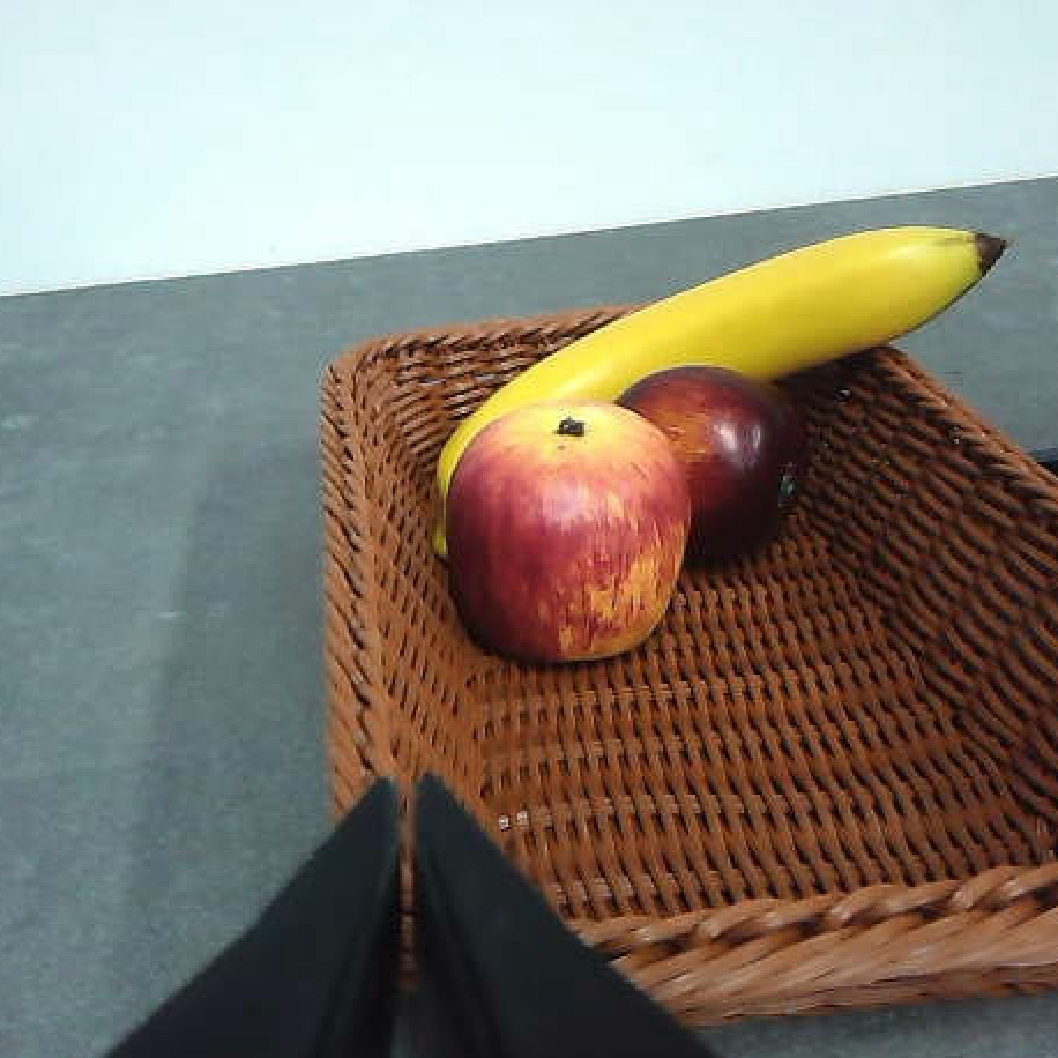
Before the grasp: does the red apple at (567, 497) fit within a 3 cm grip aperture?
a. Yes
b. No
b
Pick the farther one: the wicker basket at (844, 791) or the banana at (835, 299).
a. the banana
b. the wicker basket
a
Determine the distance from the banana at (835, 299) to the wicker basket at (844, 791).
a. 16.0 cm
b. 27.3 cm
a
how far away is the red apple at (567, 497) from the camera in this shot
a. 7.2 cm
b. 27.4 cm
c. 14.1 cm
b
